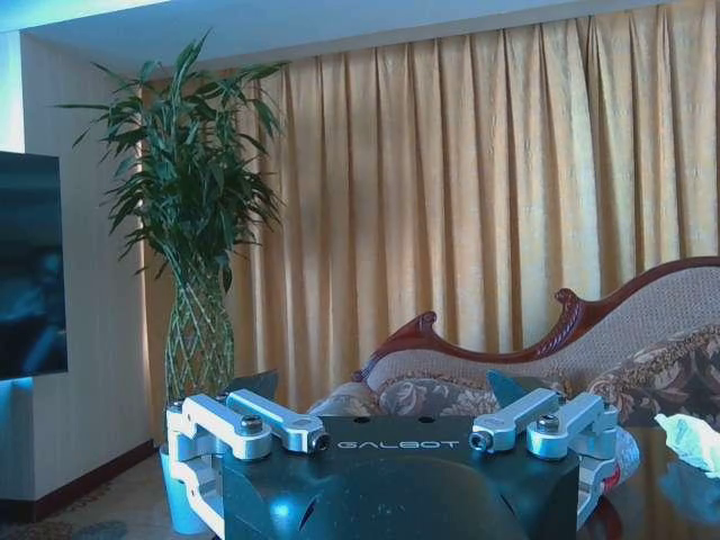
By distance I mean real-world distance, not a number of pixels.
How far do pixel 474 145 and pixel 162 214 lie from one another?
1.598 metres

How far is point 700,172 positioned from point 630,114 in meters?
0.444

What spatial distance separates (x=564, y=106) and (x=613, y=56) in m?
0.349

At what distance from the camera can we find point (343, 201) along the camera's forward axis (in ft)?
8.345

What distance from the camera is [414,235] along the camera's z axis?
2456 mm

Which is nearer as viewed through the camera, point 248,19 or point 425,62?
point 248,19

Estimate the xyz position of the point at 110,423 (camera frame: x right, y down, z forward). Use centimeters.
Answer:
(-141.2, 83.5, 248.1)

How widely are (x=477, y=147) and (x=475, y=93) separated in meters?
0.294

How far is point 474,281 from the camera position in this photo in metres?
2.375

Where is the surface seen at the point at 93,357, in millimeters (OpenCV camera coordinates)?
(-1452, 443, 2391)

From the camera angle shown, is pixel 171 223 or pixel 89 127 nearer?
pixel 171 223

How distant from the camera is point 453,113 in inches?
94.71

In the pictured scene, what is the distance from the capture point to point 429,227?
2.439 metres

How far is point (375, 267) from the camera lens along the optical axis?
8.255 ft

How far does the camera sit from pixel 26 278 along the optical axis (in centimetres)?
183.4

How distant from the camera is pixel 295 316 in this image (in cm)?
259.6

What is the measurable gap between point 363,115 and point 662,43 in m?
1.552

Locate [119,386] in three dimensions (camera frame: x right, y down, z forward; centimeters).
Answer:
(-140.2, 64.4, 255.7)

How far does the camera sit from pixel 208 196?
188.9 cm

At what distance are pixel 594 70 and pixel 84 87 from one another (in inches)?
106.45
